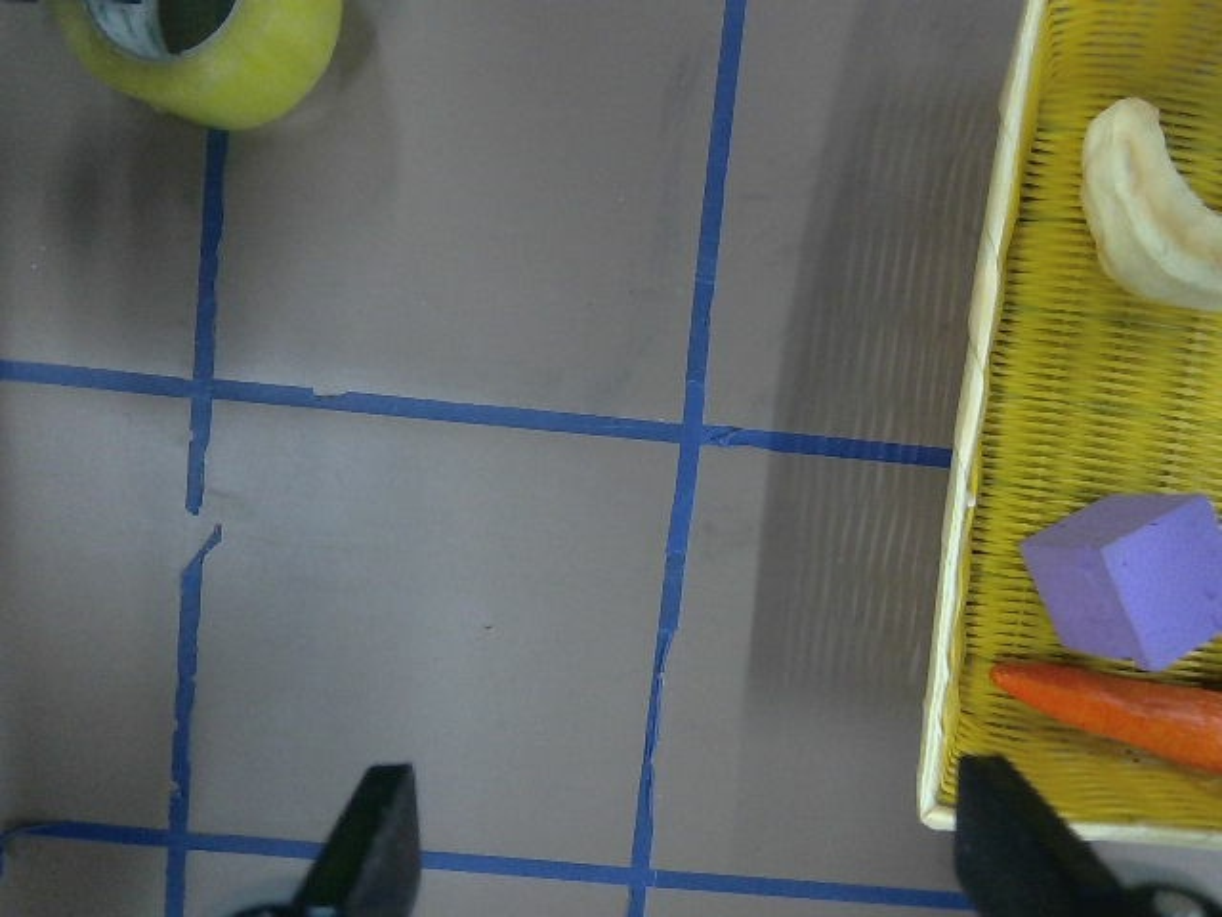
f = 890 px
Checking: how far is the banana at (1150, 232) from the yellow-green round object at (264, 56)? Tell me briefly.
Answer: roughly 39.5 centimetres
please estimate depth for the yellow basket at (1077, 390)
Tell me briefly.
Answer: Roughly 44.4 centimetres.
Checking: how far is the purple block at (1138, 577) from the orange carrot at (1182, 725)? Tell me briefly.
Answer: Just about 10.2 centimetres.
